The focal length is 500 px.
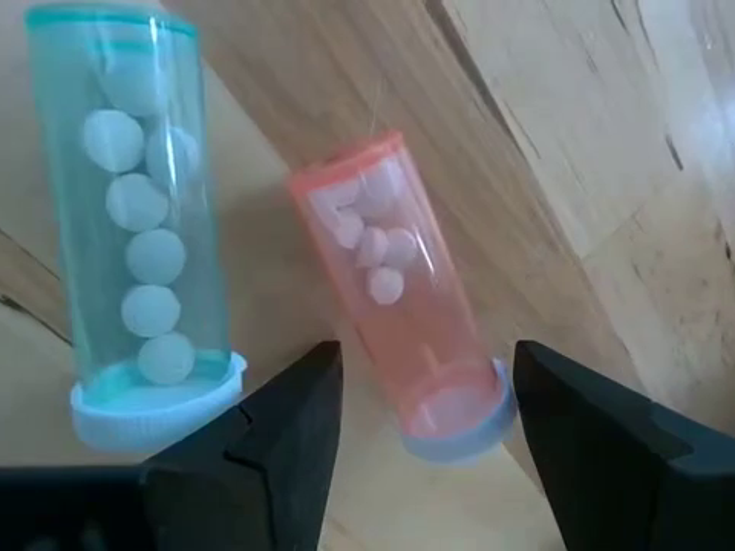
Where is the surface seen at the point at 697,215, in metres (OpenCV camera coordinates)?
(0.091, -0.017, 0.132)

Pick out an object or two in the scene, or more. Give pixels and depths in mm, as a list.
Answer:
- green bottle (133, 262): 88 mm
- pink bottle (401, 299): 98 mm

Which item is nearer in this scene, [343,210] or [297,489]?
[297,489]

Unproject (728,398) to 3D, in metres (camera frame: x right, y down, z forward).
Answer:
(0.120, 0.041, 0.158)

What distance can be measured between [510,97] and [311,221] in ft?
0.168

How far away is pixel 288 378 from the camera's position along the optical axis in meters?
0.085

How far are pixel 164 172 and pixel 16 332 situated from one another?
38mm

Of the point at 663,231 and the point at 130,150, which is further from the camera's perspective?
the point at 663,231

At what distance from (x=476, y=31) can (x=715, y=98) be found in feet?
0.236

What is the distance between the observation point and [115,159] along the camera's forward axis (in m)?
0.081

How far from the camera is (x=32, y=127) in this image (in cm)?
8.1

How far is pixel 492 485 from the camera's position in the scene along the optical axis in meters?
0.134

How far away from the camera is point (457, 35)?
98 mm

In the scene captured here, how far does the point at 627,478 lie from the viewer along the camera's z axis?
65 millimetres

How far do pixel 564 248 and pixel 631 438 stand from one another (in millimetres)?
65

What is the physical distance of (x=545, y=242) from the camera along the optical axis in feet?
0.388

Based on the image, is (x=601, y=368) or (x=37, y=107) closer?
(x=37, y=107)

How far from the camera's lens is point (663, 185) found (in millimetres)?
126
